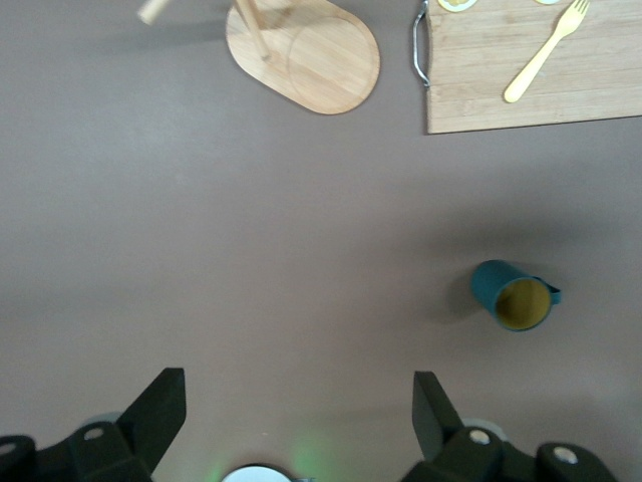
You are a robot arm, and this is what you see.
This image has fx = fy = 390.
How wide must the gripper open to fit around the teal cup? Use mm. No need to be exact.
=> 83 mm
